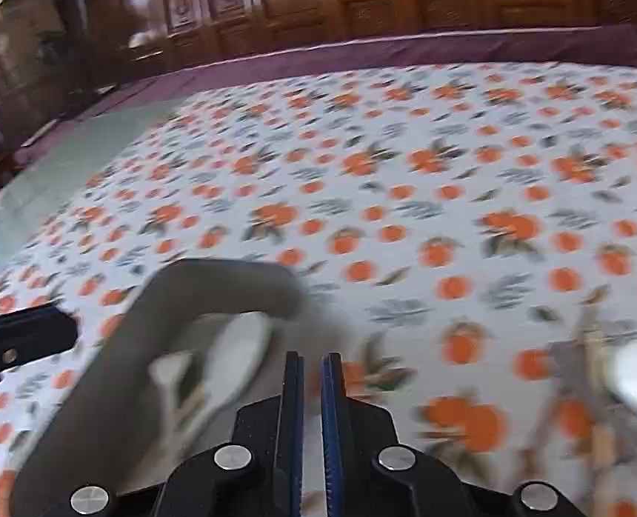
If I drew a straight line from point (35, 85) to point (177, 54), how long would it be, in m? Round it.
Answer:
0.65 meters
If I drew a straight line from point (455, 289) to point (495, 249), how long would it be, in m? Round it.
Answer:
0.05 meters
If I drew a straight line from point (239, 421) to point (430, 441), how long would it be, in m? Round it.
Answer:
0.16 meters
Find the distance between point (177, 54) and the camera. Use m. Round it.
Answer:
1.57 meters
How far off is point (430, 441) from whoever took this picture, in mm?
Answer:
218 millimeters
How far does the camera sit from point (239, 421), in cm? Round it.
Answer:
9 centimeters
